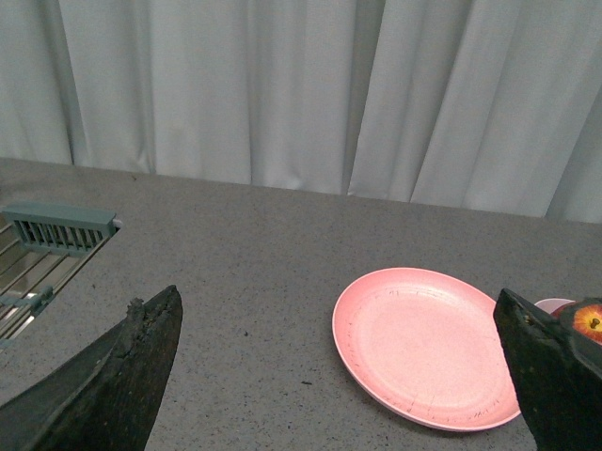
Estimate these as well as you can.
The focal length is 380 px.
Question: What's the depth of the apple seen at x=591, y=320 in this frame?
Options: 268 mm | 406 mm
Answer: 406 mm

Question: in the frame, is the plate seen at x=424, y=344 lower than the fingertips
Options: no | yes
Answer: yes

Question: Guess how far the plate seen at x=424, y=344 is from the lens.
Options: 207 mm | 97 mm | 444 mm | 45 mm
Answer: 444 mm

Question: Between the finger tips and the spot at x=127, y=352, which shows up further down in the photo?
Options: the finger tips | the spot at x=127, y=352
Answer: the spot at x=127, y=352

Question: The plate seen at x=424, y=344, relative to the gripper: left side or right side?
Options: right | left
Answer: right

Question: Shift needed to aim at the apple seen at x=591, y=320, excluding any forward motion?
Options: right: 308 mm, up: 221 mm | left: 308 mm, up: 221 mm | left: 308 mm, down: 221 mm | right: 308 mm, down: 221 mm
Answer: right: 308 mm, down: 221 mm

